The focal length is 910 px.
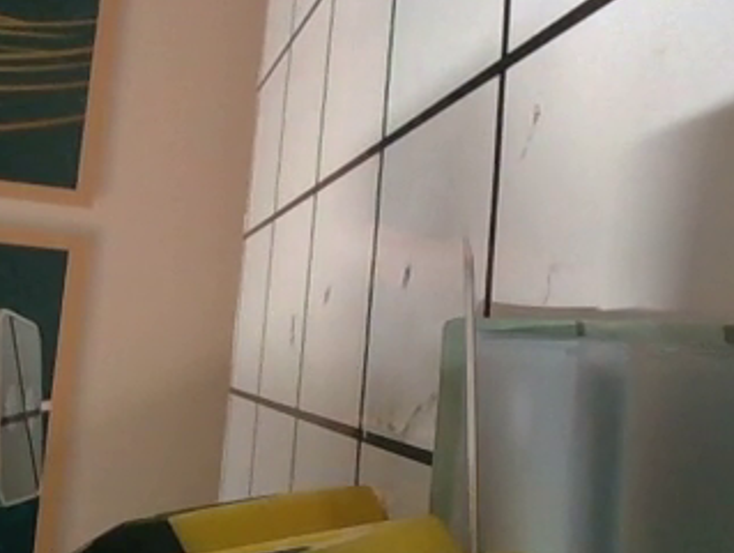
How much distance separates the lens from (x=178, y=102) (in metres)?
0.671

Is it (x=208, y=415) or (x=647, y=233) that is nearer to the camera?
(x=647, y=233)

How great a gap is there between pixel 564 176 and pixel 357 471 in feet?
0.515

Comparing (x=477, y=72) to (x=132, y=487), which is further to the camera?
(x=132, y=487)

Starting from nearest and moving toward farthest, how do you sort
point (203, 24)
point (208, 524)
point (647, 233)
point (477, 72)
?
point (647, 233)
point (477, 72)
point (208, 524)
point (203, 24)

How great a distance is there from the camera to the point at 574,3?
19.0cm

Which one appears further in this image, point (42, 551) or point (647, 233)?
point (42, 551)

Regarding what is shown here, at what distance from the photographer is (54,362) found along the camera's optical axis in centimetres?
64.2

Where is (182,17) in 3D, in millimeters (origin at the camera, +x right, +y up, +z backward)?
(-133, 189, -677)

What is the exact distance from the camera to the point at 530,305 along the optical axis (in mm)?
196

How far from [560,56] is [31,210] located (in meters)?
0.526

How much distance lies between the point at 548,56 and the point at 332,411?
18.6cm

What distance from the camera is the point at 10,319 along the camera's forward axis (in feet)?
0.680

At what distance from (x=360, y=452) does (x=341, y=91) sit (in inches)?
6.29

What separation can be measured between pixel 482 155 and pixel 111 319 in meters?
0.472

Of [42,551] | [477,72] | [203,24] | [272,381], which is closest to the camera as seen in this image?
[477,72]

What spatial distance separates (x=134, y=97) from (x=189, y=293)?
0.145 meters

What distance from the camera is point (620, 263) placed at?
0.162 m

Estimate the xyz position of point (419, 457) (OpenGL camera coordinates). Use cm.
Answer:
(1.5, -5.0, -25.1)

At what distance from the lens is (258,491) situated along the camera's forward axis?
47.2 centimetres

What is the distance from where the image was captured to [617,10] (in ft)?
0.565

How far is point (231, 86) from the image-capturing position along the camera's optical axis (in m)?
0.678

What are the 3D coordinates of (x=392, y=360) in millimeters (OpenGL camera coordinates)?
(8, -26, -285)
